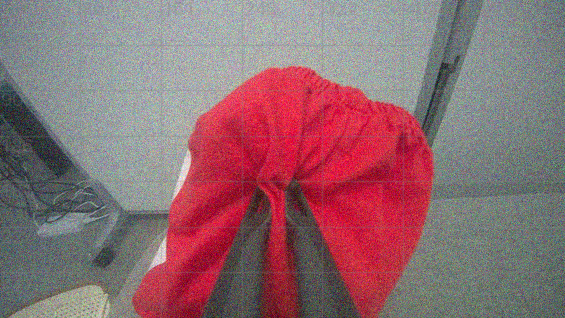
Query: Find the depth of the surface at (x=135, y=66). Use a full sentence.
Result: From the viewpoint of this photo, the surface at (x=135, y=66) is 40.1 centimetres away.
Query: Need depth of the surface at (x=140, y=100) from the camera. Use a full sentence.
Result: The surface at (x=140, y=100) has a depth from the camera of 45.0 centimetres.
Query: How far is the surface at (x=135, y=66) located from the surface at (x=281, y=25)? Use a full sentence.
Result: The estimated distance from the surface at (x=281, y=25) to the surface at (x=135, y=66) is 28.7 centimetres.
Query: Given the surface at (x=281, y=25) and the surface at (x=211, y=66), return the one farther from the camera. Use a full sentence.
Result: Between the surface at (x=281, y=25) and the surface at (x=211, y=66), the greater distance from the camera belongs to the surface at (x=211, y=66).
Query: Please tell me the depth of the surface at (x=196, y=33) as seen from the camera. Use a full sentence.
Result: The camera sees the surface at (x=196, y=33) at a depth of 35.5 centimetres.
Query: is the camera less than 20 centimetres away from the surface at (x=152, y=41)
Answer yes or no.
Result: No.
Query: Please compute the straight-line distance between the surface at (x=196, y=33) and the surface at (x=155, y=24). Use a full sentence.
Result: In the real scene, the surface at (x=196, y=33) and the surface at (x=155, y=24) are separated by 7.1 centimetres, point to point.
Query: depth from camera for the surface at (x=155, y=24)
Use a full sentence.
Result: Seen from the camera, the surface at (x=155, y=24) lies at a depth of 35.2 centimetres.
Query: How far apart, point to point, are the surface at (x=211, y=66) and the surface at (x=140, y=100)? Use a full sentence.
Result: From the surface at (x=211, y=66) to the surface at (x=140, y=100) it is 18.6 centimetres.
